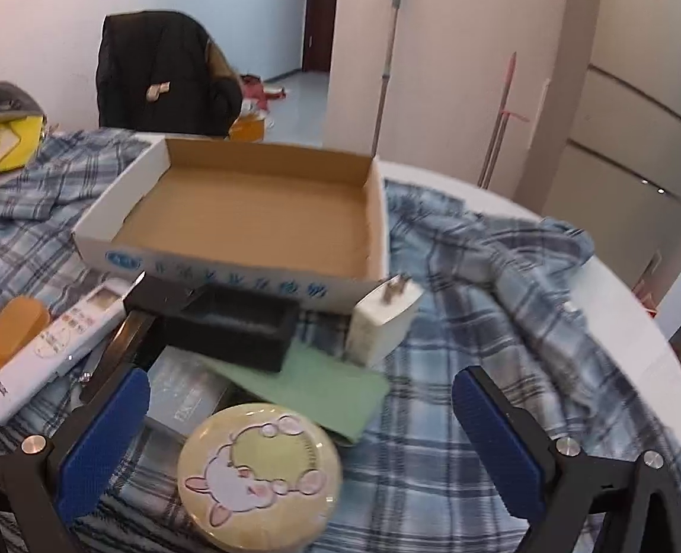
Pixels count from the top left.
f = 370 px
From this vantage point, how far off is the black jacket at x=166, y=74? [inches] Answer in JSON.
Answer: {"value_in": 45.2}
camera to the green sheet at x=329, y=389 distance pls
[inches] Answer in JSON.
Answer: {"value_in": 7.6}
Which is closer to where the photo was taken from, the orange case at x=13, y=323 or the empty shallow cardboard box at x=252, y=223? Answer in JSON.
Answer: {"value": "orange case"}
depth of the white plug adapter at x=386, y=320 relative to the round cartoon-printed tin at x=259, y=478, how much more
[inches] Answer in JSON.
Answer: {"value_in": 3.0}
